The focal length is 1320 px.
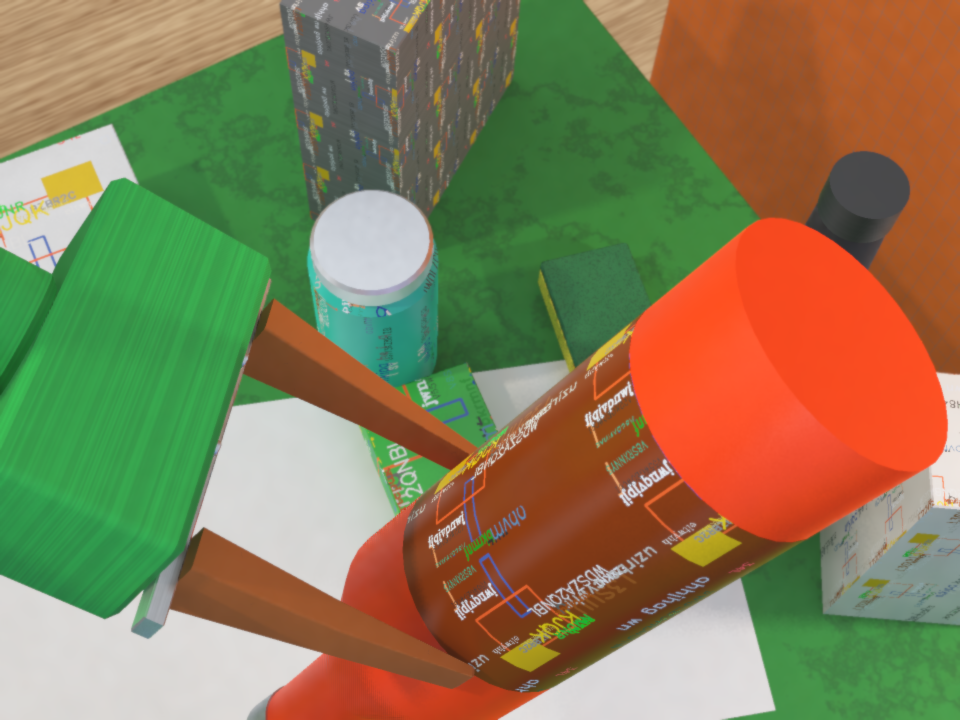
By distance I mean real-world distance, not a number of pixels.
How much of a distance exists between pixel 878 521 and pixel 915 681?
125 mm

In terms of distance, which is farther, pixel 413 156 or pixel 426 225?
pixel 413 156

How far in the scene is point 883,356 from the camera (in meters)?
0.345

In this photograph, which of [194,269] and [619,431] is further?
[194,269]

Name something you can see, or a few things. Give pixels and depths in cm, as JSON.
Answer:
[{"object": "box", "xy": [394, 90], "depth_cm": 66.4}]

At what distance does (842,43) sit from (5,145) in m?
1.213

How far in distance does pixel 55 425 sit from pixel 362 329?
35.0 cm

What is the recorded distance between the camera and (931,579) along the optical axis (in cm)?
65.9

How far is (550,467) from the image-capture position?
36.3cm

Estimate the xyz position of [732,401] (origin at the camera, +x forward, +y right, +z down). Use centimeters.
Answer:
(31.9, 6.1, 1.0)

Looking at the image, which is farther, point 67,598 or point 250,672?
point 250,672

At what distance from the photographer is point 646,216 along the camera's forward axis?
83.6 cm

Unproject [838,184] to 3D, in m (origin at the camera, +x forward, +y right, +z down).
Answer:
(0.489, 0.133, -0.065)

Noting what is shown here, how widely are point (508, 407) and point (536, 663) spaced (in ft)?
1.260

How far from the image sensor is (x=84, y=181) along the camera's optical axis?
75.6 cm

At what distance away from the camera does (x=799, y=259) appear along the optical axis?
0.346 meters

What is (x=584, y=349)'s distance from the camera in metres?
0.766

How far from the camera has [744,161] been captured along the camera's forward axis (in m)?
1.171
